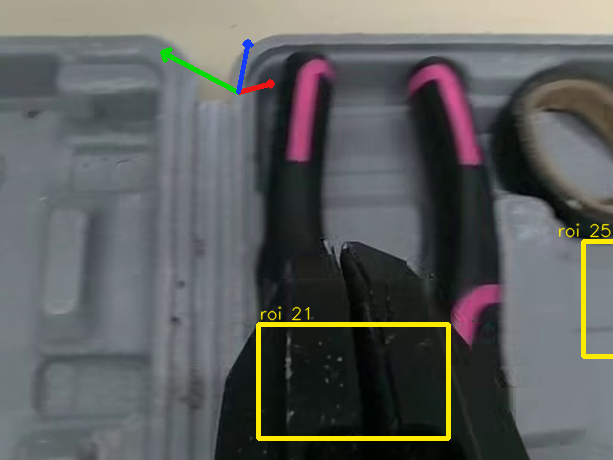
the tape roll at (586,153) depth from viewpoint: 5.4 inches
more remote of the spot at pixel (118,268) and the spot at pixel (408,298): The spot at pixel (118,268)
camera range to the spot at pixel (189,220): 4.5 inches
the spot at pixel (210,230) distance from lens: 4.5 inches
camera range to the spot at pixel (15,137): 5.3 inches
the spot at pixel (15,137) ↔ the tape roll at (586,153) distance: 5.8 inches
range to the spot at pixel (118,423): 4.4 inches
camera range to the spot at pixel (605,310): 5.0 inches
